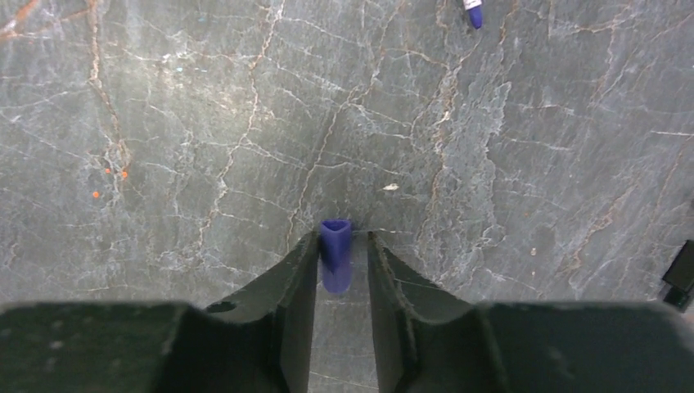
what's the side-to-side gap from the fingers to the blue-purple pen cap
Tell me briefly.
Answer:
Estimate: 0.2 cm to the left.
